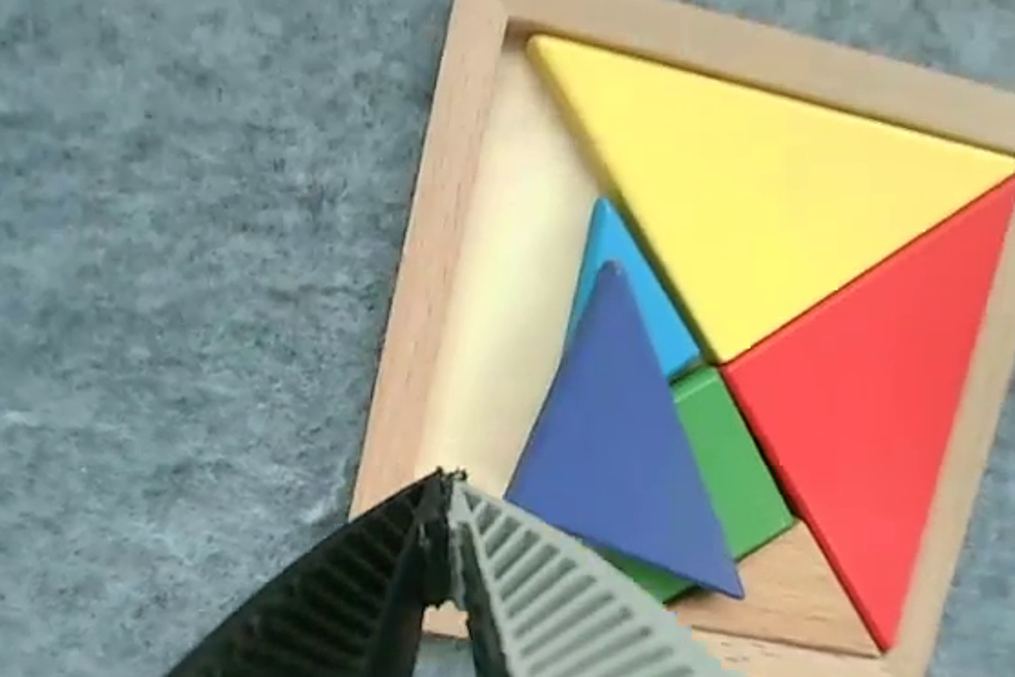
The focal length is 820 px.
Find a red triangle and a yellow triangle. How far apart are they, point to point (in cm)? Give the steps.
Red triangle: pixel (871, 413), depth ≈ 15.9 cm
Yellow triangle: pixel (763, 194), depth ≈ 15.2 cm
Difference across the image ≈ 4.7 cm
Depth difference = 15.9 - 15.2 = 0.7 cm
Distance = √(difference across the image² + depth difference²) = √(4.7² + 0.7²) = 4.8 cm
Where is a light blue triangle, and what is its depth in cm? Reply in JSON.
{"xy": [639, 285], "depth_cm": 15.2}
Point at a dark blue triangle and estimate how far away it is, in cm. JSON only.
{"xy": [617, 435], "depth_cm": 15.1}
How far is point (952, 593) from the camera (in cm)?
17.6
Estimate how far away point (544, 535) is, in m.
0.109
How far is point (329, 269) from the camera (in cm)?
15.4
